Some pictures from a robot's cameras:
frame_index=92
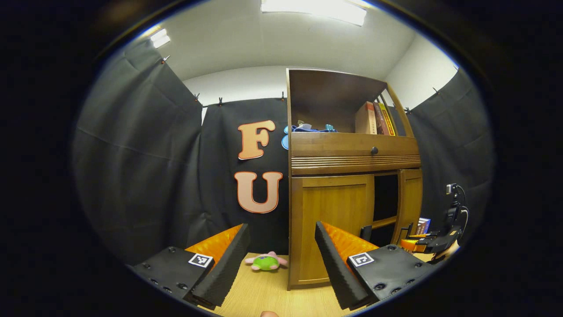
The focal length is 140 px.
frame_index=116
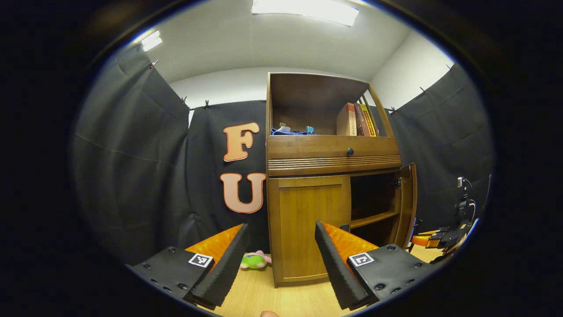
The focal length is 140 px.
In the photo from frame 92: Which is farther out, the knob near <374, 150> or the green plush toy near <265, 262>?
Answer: the green plush toy
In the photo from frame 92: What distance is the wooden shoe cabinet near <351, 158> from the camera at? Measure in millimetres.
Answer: 398 mm
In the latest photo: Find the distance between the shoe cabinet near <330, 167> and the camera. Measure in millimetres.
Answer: 435 mm
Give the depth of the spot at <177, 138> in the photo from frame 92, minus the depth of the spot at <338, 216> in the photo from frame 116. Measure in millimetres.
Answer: 275 mm
